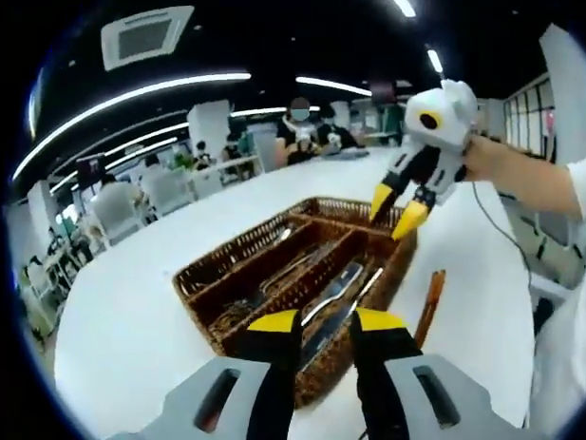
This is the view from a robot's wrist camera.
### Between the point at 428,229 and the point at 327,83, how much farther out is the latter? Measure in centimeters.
311.2 centimetres

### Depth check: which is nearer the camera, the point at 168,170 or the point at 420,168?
the point at 420,168

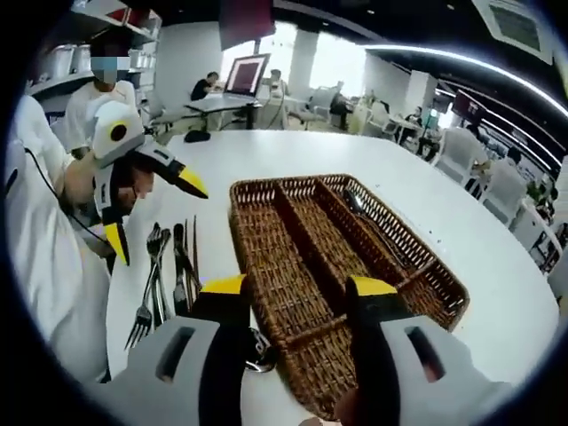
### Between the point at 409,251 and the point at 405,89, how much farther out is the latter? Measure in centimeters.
368.4 centimetres

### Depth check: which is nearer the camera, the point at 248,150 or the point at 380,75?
the point at 248,150

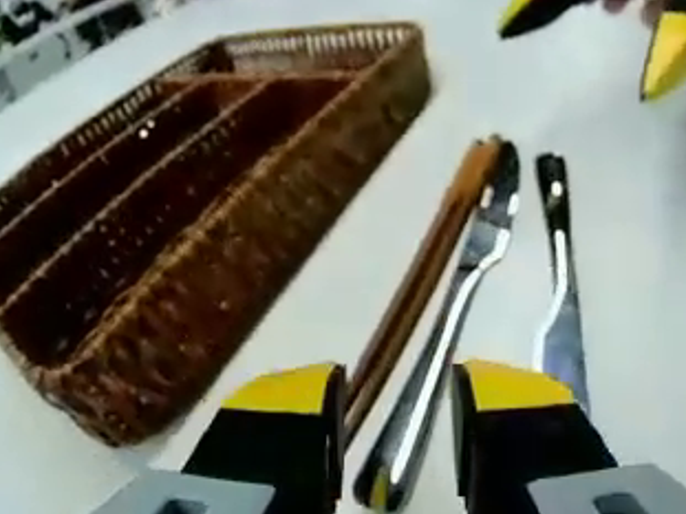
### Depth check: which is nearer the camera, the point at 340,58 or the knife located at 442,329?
the knife located at 442,329

